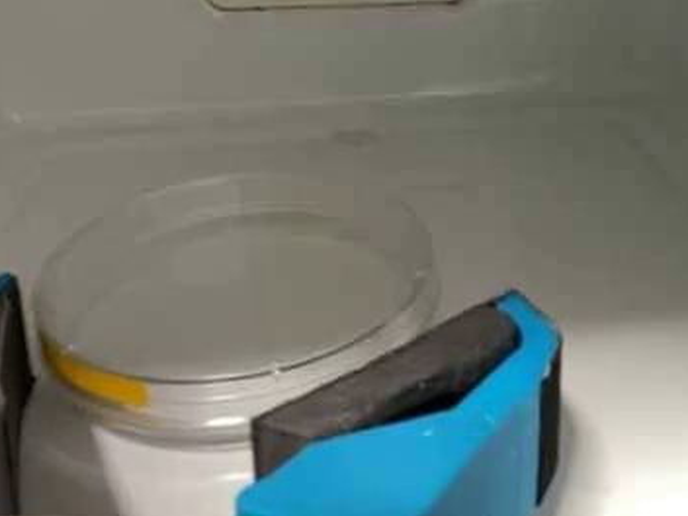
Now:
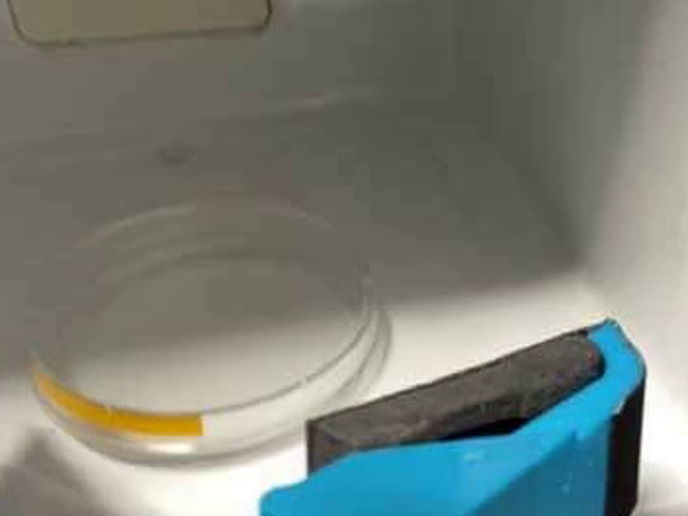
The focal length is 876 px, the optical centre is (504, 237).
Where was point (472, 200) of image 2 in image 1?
out of view
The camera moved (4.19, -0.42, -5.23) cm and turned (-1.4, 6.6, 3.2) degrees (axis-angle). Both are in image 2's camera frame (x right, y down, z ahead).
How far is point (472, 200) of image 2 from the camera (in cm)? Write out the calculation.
Same point in image 1: out of view, so can't triangulate
Depth by eye ≈ 32.9 cm
